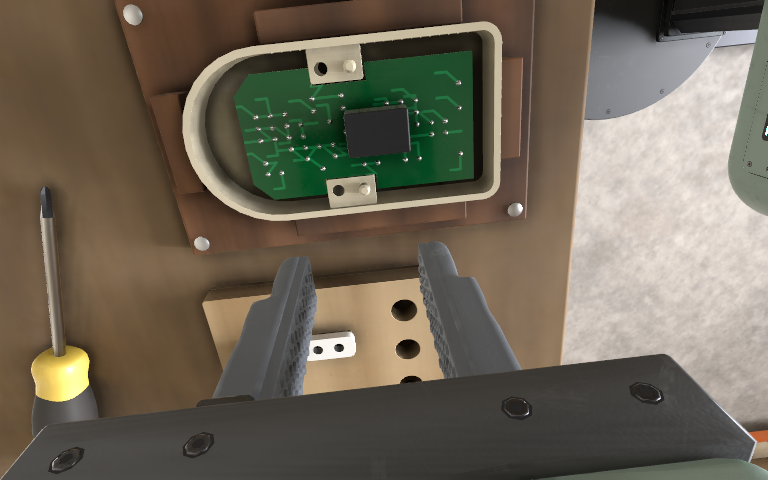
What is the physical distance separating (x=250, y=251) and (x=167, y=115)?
0.284 ft

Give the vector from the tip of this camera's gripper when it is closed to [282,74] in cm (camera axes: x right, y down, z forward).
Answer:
(-3.5, -8.0, 1.2)

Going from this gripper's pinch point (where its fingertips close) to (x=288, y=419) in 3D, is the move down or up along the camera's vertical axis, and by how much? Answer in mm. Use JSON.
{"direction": "down", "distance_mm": 17}

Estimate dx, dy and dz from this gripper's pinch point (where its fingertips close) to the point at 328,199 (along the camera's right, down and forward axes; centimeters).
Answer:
(-2.1, -3.2, 4.8)

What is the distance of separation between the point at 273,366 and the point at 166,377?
0.22 m

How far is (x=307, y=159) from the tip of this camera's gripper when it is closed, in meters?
0.06

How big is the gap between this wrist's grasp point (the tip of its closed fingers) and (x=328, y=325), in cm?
9.8

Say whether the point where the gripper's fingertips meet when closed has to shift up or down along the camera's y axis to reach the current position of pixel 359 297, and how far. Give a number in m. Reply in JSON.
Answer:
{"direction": "down", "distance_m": 0.020}

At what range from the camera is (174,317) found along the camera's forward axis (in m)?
0.26

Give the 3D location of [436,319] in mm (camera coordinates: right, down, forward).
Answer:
(15, 23, 123)

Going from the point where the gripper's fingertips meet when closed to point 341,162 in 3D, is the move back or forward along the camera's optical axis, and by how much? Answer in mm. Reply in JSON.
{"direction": "forward", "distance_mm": 28}

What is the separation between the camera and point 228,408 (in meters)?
0.07

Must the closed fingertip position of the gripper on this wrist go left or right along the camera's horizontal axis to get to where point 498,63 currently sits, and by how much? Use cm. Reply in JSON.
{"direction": "right", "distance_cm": 5.4}

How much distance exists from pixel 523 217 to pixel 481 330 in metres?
0.14

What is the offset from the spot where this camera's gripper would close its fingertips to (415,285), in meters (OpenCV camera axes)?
(0.025, 0.013, 0.078)

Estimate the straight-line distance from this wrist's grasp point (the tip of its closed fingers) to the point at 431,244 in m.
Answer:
0.03

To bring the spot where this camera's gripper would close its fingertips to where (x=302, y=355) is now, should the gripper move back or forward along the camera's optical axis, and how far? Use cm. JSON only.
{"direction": "back", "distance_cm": 3.8}

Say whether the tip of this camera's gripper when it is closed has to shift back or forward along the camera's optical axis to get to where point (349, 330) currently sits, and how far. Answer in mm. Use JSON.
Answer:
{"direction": "forward", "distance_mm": 88}

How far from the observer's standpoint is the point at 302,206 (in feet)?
0.68

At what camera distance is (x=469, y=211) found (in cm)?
23.1
